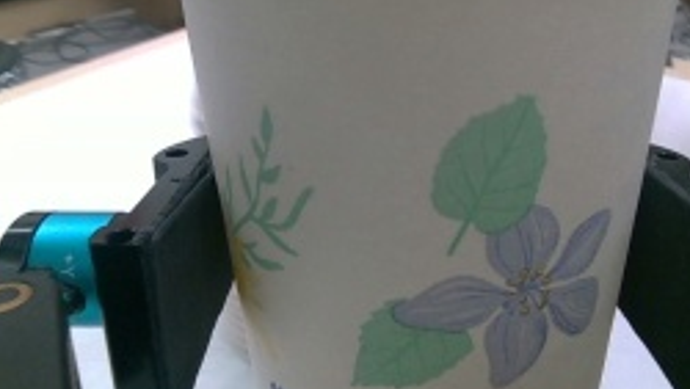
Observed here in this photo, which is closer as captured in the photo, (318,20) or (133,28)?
(318,20)

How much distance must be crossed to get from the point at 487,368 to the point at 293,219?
30mm

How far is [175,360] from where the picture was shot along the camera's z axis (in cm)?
7.8

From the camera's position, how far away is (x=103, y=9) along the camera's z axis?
2.739 metres

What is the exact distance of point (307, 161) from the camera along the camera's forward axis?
0.223 feet

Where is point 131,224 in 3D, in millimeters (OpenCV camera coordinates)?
(-27, 4, 76)

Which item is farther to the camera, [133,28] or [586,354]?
[133,28]

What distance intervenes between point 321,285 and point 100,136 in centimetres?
36.4

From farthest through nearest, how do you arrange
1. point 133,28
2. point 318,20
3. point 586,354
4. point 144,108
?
1. point 133,28
2. point 144,108
3. point 586,354
4. point 318,20

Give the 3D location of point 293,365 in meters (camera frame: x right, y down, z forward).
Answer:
(-0.007, 0.023, 0.083)

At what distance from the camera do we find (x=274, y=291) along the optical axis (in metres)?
0.080

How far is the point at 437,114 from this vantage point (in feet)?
0.203

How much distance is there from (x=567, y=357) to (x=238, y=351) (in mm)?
182

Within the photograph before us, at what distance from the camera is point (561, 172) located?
0.220 ft

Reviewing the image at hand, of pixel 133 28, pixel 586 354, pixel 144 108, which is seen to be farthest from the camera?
pixel 133 28

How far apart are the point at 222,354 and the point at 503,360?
0.185 metres

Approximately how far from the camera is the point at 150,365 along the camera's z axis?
0.076 metres

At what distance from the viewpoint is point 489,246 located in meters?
0.069

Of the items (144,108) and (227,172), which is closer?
(227,172)

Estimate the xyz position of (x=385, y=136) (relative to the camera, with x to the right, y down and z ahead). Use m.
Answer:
(0.004, -0.006, 0.064)

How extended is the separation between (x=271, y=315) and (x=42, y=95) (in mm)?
443

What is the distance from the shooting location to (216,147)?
0.264ft
